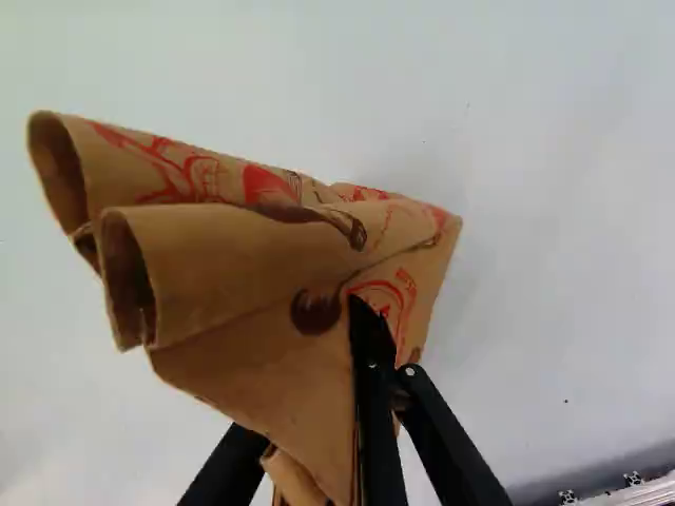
> what is distance of point (557, 131) to the camera
(A) 56.1 cm
(B) 32.3 cm
B
> Is point (173, 400) nearer to the point the photo was taken from than point (281, 27)?
(A) Yes
(B) No
B
> how far away is point (601, 352) from the camera in this shot
(A) 11.3 cm
(B) 20.4 cm
(C) 36.8 cm
C
